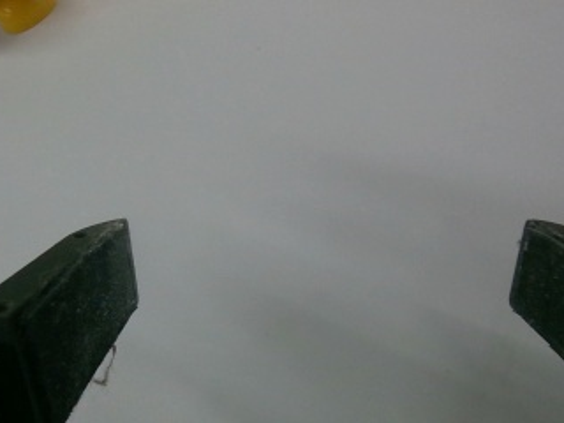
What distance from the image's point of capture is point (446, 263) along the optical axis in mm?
124

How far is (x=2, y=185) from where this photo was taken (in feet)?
0.619

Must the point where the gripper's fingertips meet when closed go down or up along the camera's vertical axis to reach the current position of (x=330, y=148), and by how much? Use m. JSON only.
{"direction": "up", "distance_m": 0.033}

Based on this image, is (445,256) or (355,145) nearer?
(445,256)

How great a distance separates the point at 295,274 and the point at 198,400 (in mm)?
49

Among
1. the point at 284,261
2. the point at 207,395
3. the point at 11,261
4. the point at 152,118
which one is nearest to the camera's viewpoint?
the point at 207,395

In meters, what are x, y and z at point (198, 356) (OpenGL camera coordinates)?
(-0.027, -0.046, -0.122)

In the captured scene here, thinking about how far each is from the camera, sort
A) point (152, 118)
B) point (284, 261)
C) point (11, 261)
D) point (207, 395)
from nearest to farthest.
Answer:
point (207, 395)
point (284, 261)
point (11, 261)
point (152, 118)

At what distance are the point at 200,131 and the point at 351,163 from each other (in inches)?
2.98

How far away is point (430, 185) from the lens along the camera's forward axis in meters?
0.142

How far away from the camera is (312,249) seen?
0.448ft

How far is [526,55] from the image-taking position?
173mm

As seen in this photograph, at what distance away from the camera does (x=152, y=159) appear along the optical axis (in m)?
0.179

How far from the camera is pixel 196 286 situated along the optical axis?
0.449 ft

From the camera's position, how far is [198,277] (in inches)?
5.47

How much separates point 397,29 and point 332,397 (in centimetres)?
18.4

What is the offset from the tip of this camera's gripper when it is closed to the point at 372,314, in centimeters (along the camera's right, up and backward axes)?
(1.7, -2.6, -0.7)

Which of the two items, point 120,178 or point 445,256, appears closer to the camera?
point 445,256

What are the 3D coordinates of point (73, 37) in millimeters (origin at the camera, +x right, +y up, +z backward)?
(-144, 120, -267)

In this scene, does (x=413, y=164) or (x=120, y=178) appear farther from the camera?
(x=120, y=178)

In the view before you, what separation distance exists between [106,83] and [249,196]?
132 millimetres

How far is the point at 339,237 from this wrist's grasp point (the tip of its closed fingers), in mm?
27

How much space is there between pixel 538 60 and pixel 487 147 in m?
0.060

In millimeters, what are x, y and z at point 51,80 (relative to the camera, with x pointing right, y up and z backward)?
(-142, 81, -239)

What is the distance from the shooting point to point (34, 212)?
174mm

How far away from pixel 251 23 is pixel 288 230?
0.502 feet

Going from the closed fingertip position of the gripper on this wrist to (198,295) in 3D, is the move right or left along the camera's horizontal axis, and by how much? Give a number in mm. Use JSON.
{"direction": "left", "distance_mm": 41}
